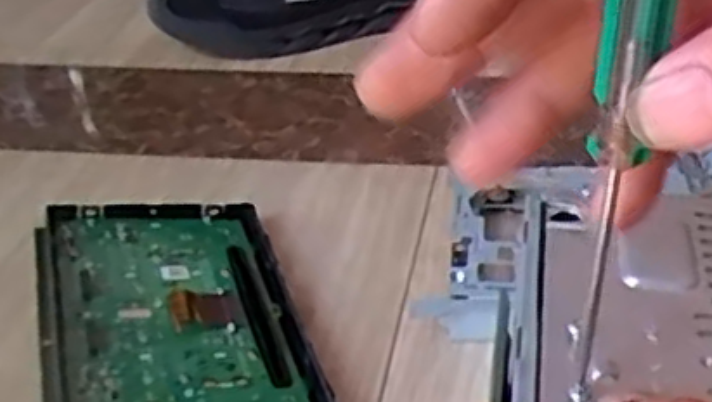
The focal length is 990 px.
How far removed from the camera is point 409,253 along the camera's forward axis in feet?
1.889

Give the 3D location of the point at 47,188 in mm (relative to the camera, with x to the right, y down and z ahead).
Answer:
(-192, -8, 645)

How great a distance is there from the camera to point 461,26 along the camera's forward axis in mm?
183

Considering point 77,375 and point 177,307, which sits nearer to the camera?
point 77,375

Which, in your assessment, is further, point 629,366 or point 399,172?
point 399,172

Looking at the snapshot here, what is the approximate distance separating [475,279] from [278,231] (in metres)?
0.135

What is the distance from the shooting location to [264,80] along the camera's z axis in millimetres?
779

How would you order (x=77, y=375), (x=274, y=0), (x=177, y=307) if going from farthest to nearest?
(x=274, y=0)
(x=177, y=307)
(x=77, y=375)

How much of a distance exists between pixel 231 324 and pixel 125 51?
1.203ft

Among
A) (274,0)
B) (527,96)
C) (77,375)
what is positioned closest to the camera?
(527,96)

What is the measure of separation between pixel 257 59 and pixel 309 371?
14.72 inches

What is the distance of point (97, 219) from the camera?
1.797ft

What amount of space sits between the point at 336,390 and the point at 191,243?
134mm

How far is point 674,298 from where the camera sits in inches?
10.98

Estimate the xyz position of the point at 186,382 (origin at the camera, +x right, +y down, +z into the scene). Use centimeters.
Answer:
(-7.5, 8.1, 45.0)

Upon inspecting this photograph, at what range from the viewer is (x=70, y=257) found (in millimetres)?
514

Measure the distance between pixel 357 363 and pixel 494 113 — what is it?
295 millimetres

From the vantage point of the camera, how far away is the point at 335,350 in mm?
498

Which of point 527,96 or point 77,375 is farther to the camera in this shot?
point 77,375

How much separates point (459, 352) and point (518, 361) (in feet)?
0.815

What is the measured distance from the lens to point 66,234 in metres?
0.532

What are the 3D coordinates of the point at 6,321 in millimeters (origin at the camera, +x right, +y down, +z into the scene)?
(-186, 64, 549)

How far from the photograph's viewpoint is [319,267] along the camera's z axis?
1.849 feet
